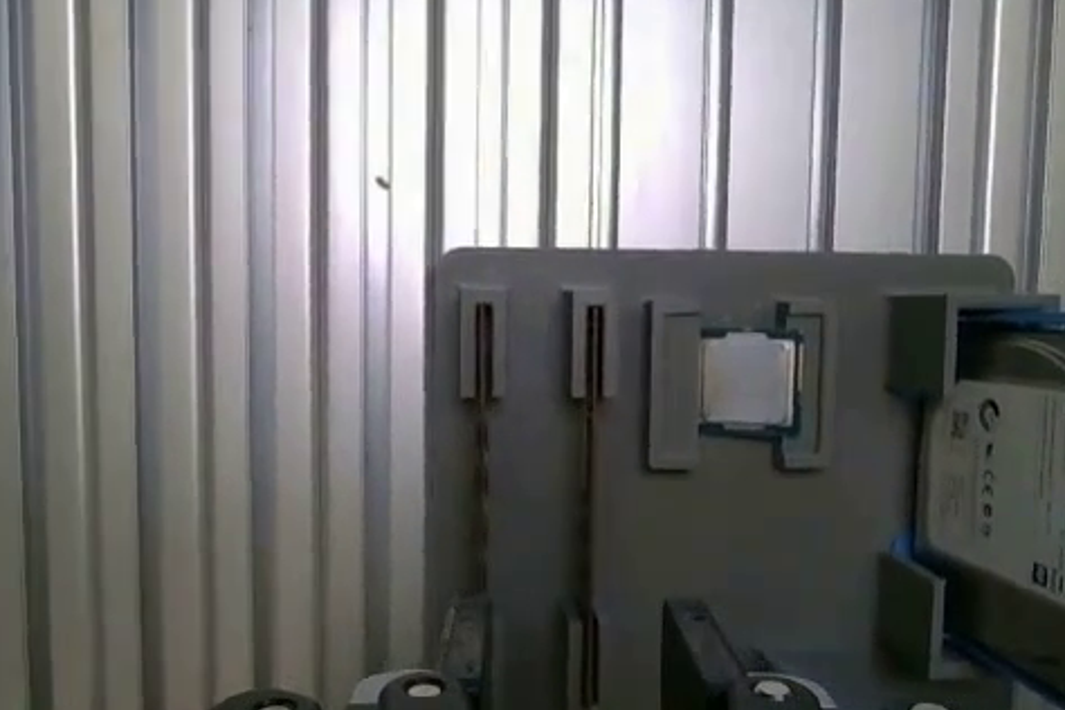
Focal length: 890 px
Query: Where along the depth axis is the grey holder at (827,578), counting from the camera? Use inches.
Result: About 12.6 inches.
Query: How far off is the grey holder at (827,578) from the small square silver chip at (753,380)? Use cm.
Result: About 7.9 centimetres.
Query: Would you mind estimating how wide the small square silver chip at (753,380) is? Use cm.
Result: About 3.2 centimetres.
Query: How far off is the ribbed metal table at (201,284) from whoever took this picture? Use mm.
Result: About 307 millimetres.
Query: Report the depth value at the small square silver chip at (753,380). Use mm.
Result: About 303 millimetres.
